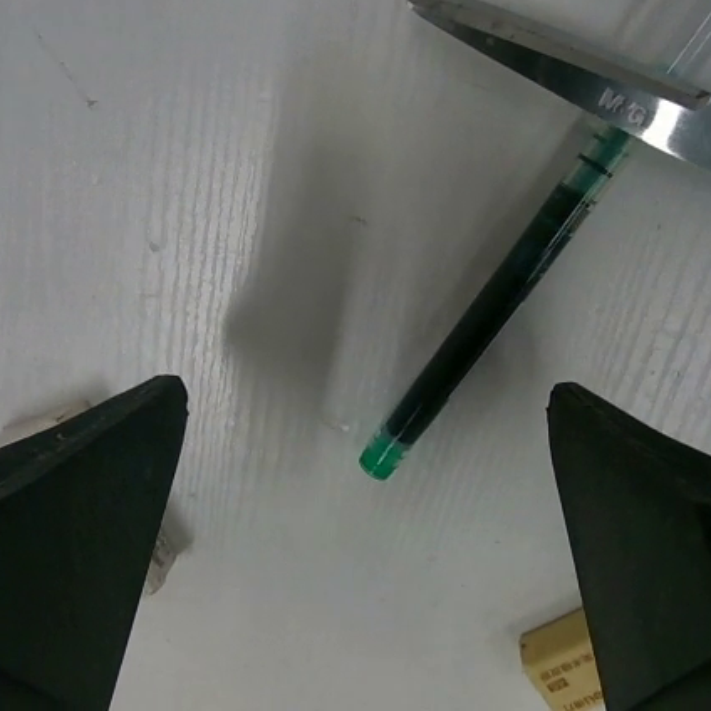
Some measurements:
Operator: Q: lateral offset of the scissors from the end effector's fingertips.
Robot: right: 6.8 centimeters
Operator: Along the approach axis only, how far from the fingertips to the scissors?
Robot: 3.0 centimeters
